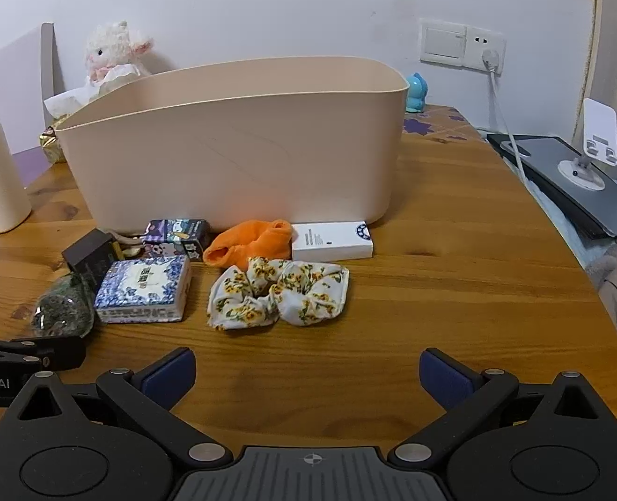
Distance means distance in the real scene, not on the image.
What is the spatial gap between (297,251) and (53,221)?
1.017 feet

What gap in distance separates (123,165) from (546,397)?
27.7 centimetres

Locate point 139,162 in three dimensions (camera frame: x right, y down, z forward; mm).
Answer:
(-124, -66, 230)

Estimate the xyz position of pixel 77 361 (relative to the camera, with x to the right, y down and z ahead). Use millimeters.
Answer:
(-131, 60, 158)

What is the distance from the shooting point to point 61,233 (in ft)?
1.022

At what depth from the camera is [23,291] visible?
0.243 meters

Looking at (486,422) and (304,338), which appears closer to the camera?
(486,422)

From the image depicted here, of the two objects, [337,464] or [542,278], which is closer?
[337,464]

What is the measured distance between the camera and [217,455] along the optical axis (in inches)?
2.15

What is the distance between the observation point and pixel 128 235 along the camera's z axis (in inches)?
11.14

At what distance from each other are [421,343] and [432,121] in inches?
17.52

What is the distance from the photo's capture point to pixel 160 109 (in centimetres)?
20.2

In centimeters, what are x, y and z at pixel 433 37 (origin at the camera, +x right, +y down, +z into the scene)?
(22.8, -40.1, 53.2)

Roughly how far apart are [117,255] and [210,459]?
0.242 meters

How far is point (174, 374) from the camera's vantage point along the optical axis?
0.350 feet

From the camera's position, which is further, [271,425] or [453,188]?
[453,188]

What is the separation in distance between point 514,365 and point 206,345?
0.627 ft

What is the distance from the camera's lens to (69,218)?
1.097ft

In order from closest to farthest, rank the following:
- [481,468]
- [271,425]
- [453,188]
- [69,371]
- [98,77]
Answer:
[481,468] < [271,425] < [69,371] < [453,188] < [98,77]

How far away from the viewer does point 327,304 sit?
0.683ft

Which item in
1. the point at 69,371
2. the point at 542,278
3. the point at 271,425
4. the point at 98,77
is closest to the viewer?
the point at 271,425

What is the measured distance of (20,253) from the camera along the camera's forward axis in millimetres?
290

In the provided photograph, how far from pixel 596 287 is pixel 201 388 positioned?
0.450 m
